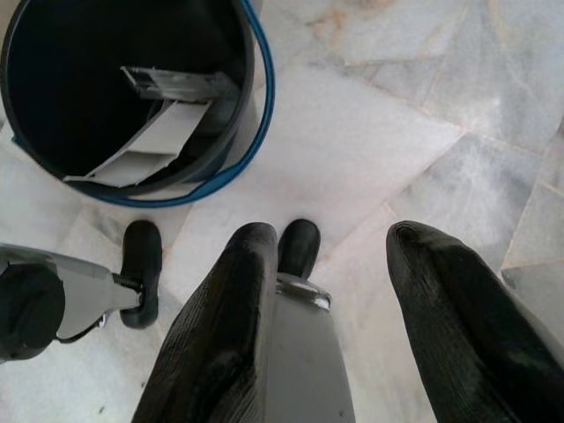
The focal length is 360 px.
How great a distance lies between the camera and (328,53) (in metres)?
0.651

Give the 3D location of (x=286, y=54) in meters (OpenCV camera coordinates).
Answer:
(0.017, -0.278, 0.655)

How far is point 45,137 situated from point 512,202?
28.96 inches

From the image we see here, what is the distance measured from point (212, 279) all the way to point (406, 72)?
67.5cm

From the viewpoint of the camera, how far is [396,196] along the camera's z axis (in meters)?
0.647

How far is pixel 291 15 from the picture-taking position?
2.143 ft

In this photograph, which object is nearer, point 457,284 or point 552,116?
point 457,284

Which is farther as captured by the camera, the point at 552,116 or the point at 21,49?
the point at 552,116

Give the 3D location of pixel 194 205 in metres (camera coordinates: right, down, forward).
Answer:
(-0.157, 0.001, 0.669)

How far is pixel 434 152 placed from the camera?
0.642 m

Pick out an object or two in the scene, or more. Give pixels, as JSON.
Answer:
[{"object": "bin", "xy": [63, 63]}]

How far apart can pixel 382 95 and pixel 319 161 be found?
6.51 inches

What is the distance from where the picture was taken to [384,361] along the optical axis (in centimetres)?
65.6

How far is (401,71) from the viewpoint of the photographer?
64.4 cm

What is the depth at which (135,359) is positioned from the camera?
679 mm

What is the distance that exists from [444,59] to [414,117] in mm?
118

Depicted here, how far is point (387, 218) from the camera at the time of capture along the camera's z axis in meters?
0.650

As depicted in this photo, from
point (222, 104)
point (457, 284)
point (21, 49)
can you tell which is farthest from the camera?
point (222, 104)
